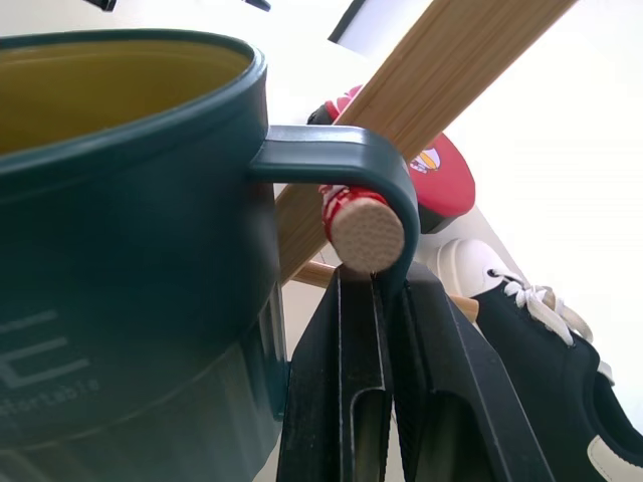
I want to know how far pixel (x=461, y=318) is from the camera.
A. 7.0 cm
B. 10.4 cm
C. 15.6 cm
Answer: A
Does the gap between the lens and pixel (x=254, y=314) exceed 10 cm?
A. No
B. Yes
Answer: A
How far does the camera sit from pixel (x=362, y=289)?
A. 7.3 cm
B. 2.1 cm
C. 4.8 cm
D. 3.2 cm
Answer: A
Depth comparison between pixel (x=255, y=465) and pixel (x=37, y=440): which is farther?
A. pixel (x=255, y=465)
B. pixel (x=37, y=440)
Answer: A
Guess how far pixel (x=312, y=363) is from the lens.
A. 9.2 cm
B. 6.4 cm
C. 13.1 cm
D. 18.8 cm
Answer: B
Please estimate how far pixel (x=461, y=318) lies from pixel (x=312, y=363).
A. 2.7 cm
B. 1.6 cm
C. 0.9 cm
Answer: A
